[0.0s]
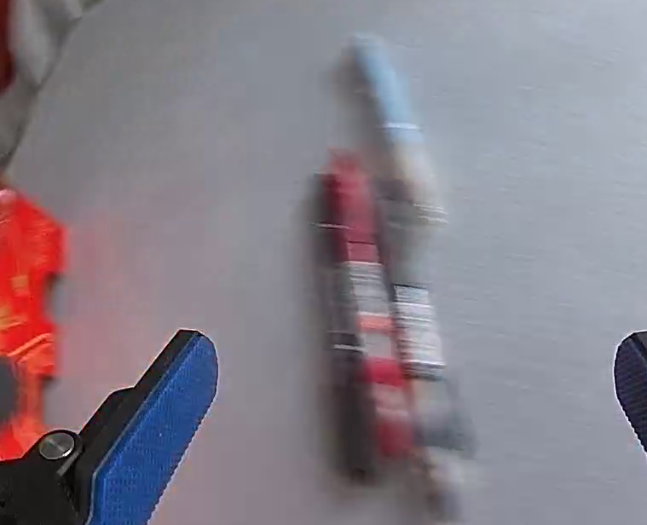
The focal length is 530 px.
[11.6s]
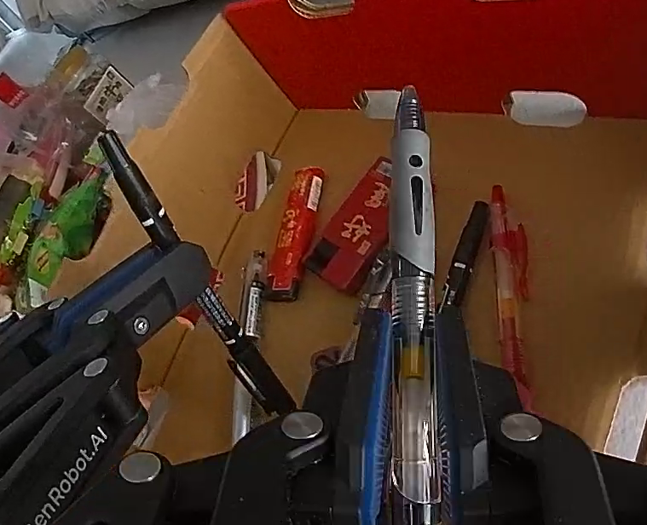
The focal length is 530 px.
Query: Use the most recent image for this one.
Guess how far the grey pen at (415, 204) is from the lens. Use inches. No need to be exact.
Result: 5
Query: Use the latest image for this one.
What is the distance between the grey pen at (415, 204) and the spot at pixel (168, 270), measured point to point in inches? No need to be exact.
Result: 3
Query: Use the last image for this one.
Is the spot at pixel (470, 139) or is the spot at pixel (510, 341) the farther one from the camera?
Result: spot at pixel (470, 139)
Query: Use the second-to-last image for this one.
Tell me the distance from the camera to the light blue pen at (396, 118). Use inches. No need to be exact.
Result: 9
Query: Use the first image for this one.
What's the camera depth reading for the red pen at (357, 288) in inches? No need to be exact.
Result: 8
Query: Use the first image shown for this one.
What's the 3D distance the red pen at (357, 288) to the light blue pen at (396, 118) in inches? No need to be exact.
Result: 3
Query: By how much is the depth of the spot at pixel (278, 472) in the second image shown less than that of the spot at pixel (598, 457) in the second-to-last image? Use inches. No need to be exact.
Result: 3
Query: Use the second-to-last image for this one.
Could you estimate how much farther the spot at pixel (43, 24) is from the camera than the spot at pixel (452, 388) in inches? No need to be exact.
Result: 28
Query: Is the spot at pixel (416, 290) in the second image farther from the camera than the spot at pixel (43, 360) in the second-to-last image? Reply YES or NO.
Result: NO
